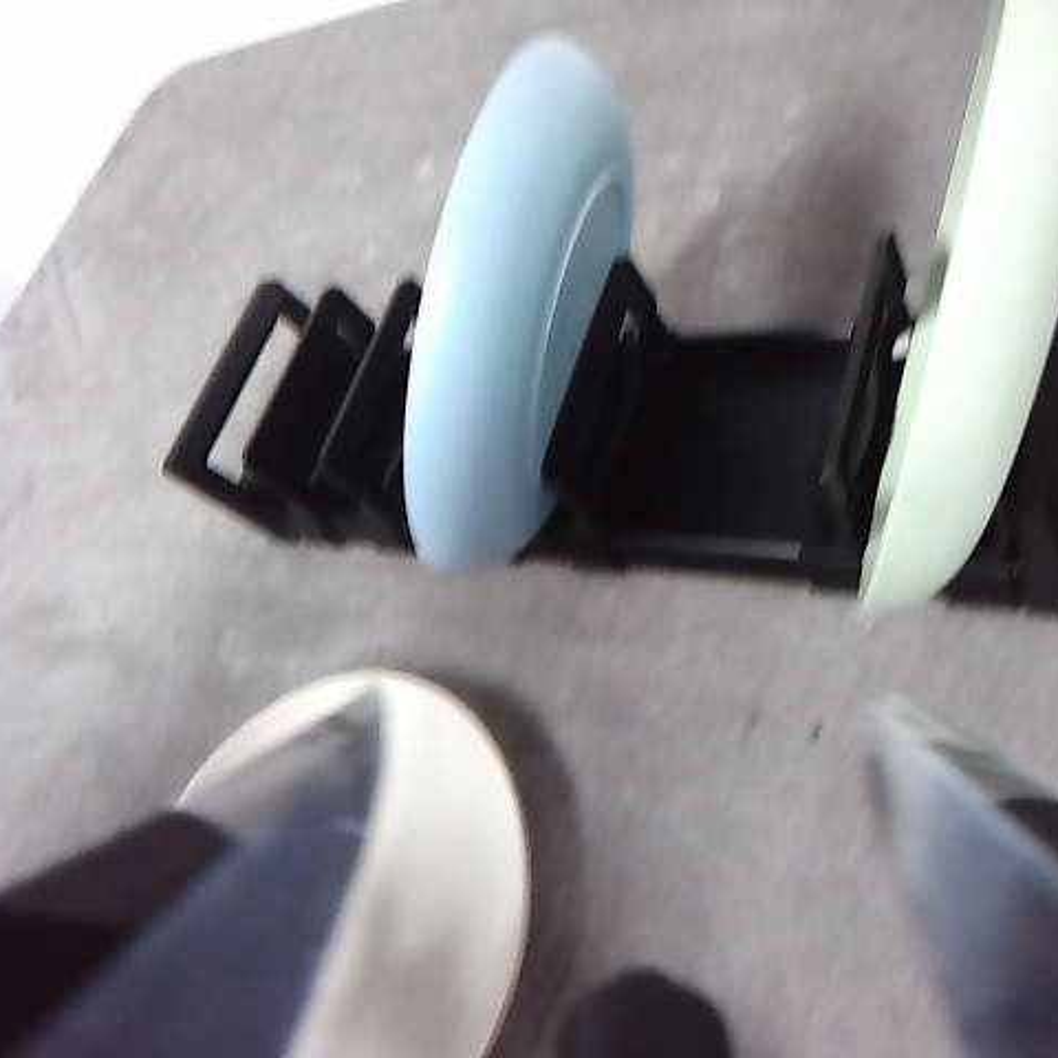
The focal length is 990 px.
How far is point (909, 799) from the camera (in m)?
0.117
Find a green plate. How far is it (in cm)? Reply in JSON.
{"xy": [986, 289], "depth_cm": 20.8}
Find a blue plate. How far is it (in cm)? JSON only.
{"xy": [512, 309], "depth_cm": 29.0}
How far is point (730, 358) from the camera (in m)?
0.440
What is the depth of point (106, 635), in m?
0.573
